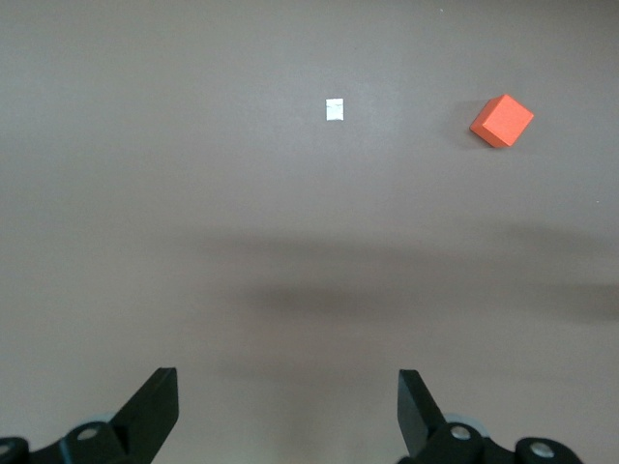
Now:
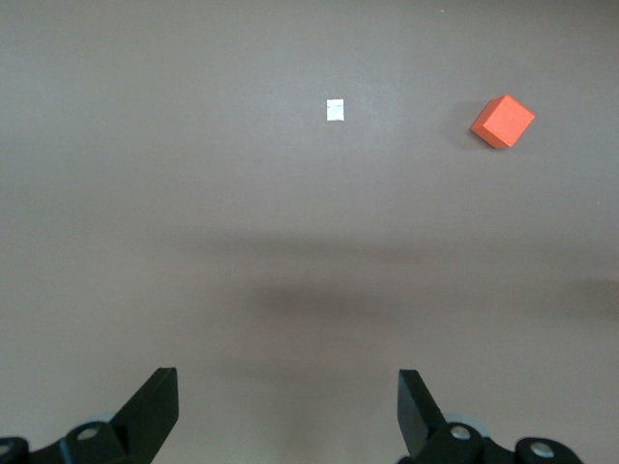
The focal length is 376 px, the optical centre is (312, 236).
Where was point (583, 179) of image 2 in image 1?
[583, 178]
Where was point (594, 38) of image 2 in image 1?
[593, 37]
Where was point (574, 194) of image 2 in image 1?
[574, 193]
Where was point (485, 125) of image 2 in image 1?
[484, 124]
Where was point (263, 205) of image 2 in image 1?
[263, 205]
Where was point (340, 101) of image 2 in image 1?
[340, 101]
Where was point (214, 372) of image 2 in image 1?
[214, 372]
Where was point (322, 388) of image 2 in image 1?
[322, 387]
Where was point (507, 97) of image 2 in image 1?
[506, 96]
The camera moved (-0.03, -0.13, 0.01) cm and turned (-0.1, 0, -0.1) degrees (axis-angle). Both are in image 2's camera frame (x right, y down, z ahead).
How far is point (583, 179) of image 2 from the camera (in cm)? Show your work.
Same point in image 1: (583, 178)
Lens distortion: small
Corrected for the turn = (583, 178) rotated by (0.1, 0, 0.1) degrees = (583, 178)
Shift in y = 178 - 179 = -1 px, too small to triangulate
Depth by eye ≈ 54.2 cm
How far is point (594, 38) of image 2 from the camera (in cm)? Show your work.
Same point in image 1: (593, 37)
Lens distortion: small
Corrected for the turn = (593, 37) rotated by (0.1, 0, 0.1) degrees = (594, 37)
Shift in y = 37 - 38 = -1 px, too small to triangulate
Depth by eye ≈ 50.5 cm
